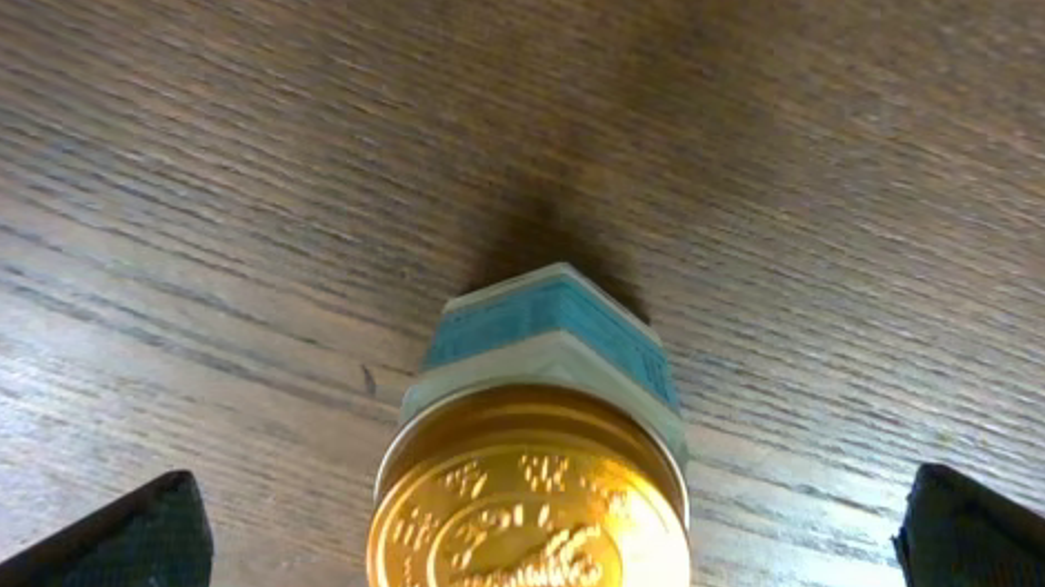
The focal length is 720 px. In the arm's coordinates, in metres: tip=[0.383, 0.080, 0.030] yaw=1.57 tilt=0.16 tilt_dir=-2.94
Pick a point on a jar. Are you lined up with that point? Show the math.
Jar: at (530, 516)
Spot straight below the gripper: (555, 507)
Gap right in the picture ≈ -0.002 m
Gap up in the picture ≈ 0.006 m
Picture right, in the arm's axes = (cos(yaw), sin(yaw)) = (cos(1.57), sin(1.57)) = (0.001, 1.000)
Picture up, in the arm's axes = (-sin(yaw), cos(yaw)) = (-1.000, 0.001)
Move = gap right × picture right + gap up × picture up = -0.002 × (0.001, 1.000) + 0.006 × (-1.000, 0.001) = (-0.006, -0.002) m
New position = tip + move = (0.383, 0.080) + (-0.006, -0.002) = (0.377, 0.078) m
Length of the move = √((-0.006)² + (-0.002)²) = 0.006 m
Lined up (within 0.02 m)? 0.006 < 0.02, so yes
